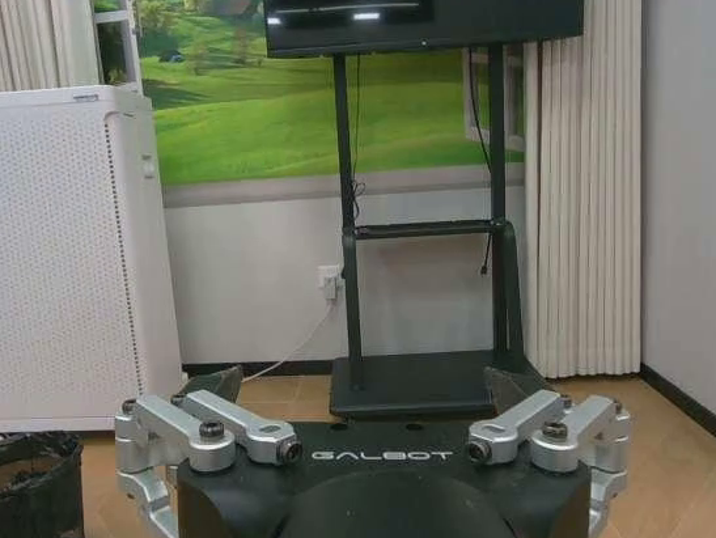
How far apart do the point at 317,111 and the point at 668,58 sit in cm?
112.0

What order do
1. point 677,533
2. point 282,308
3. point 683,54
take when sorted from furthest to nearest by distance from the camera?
1. point 282,308
2. point 683,54
3. point 677,533

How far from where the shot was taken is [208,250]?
1.953 metres

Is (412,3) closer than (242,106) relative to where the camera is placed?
Yes

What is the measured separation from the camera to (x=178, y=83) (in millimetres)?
1829

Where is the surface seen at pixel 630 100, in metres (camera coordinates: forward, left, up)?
(1.657, -0.874, 0.544)

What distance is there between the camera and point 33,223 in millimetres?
1412

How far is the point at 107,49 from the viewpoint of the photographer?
1.810 metres

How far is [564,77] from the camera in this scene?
1.654 m

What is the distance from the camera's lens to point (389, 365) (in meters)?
1.860

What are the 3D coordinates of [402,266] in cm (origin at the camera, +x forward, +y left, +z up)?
(194.1, -16.5, 1.0)

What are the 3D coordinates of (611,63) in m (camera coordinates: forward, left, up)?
(1.638, -0.808, 0.656)

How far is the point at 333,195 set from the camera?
1.897 meters

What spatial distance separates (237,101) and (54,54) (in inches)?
24.84

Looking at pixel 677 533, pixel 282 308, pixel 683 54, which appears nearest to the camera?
pixel 677 533

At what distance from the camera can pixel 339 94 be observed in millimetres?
1694

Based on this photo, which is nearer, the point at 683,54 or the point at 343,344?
the point at 683,54

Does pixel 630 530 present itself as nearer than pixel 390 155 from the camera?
Yes

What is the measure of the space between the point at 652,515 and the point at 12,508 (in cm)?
133.0

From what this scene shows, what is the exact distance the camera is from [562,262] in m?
1.763

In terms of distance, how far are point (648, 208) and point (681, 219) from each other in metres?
0.174

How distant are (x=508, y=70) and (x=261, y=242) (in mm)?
1075

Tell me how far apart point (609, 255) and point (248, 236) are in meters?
1.284
